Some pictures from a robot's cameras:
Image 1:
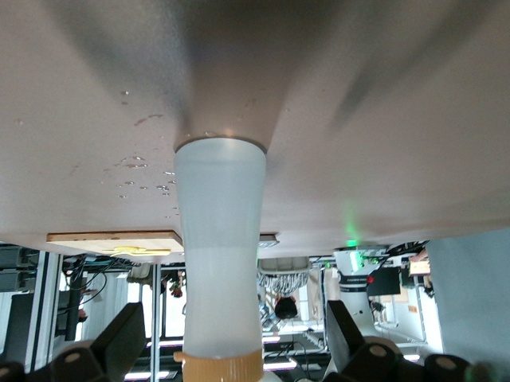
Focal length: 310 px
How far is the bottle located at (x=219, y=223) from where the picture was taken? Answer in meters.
Around 0.205 m

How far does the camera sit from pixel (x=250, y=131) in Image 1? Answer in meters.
Around 0.206 m

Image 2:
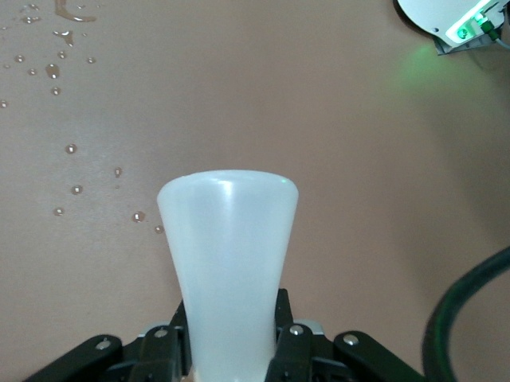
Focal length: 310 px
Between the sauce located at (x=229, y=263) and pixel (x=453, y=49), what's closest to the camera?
The sauce located at (x=229, y=263)

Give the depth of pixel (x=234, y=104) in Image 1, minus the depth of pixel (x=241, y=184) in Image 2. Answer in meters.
0.040 m

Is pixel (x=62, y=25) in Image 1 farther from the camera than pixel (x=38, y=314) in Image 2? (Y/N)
N

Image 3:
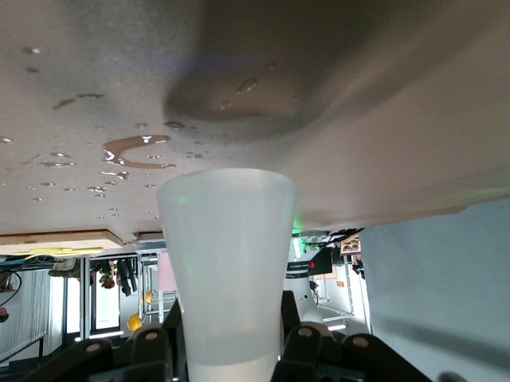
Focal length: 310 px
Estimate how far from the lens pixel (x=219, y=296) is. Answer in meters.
Around 0.124 m

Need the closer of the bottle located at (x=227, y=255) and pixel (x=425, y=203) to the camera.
The bottle located at (x=227, y=255)

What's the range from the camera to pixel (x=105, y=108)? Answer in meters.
Around 0.122 m

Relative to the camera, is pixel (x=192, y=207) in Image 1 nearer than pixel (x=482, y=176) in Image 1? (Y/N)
Y

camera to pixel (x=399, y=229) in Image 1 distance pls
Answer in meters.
Around 0.790 m

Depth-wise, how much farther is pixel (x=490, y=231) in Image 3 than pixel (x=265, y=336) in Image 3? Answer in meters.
Around 1.155 m

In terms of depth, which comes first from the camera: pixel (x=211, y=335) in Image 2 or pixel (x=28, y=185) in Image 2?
Pixel (x=211, y=335) in Image 2

